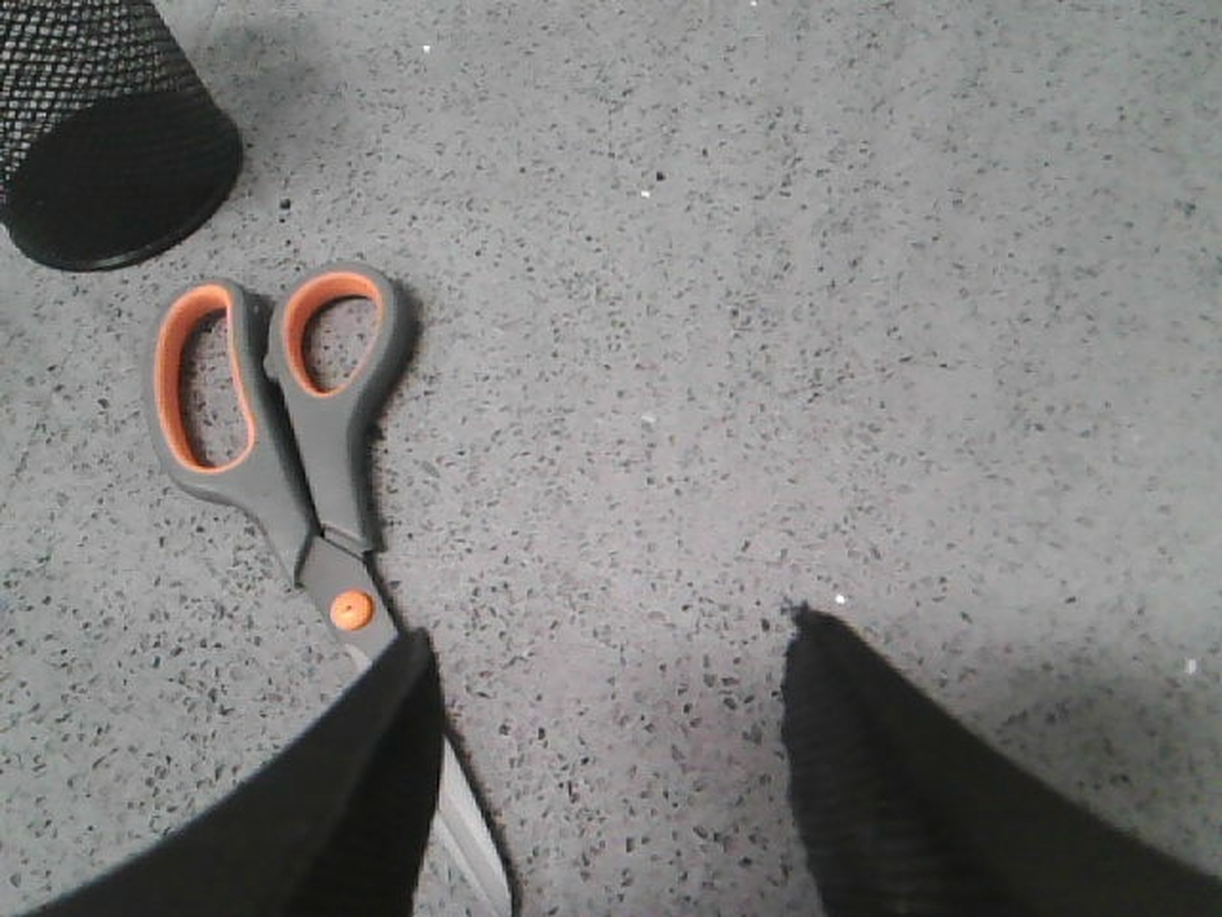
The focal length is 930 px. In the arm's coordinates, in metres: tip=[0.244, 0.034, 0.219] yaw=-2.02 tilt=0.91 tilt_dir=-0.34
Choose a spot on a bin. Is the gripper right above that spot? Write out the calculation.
Bin: pixel (105, 134)
Where the gripper would land: (695, 826)
Error right in the picture ≈ -0.162 m
Error up in the picture ≈ 0.200 m
Picture right, in the arm's axes = (cos(yaw), sin(yaw)) = (cos(-2.02), sin(-2.02)) = (-0.434, -0.901)
Picture up, in the arm's axes = (-sin(yaw), cos(yaw)) = (0.901, -0.434)
Move = error right × picture right + error up × picture up = -0.162 × (-0.434, -0.901) + 0.200 × (0.901, -0.434) = (0.251, 0.059) m
Target = tip + move = (0.244, 0.034) + (0.251, 0.059) = (0.495, 0.093) m
Length of the move = √(0.251² + 0.059²) = 0.258 m
Lined up (within 0.02 m)? 0.258 ≥ 0.02, so no
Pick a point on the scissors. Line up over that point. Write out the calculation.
Scissors: pixel (289, 430)
Where the gripper would land: (695, 826)
Error right in the picture ≈ -0.105 m
Error up in the picture ≈ 0.108 m
Picture right, in the arm's axes = (cos(yaw), sin(yaw)) = (cos(-2.02), sin(-2.02)) = (-0.434, -0.901)
Picture up, in the arm's axes = (-sin(yaw), cos(yaw)) = (0.901, -0.434)
Move = error right × picture right + error up × picture up = -0.105 × (-0.434, -0.901) + 0.108 × (0.901, -0.434) = (0.143, 0.048) m
Target = tip + move = (0.244, 0.034) + (0.143, 0.048) = (0.387, 0.082) m
Length of the move = √(0.143² + 0.048²) = 0.151 m
Lined up before the move (within 0.02 m)? 0.151 ≥ 0.02, so no
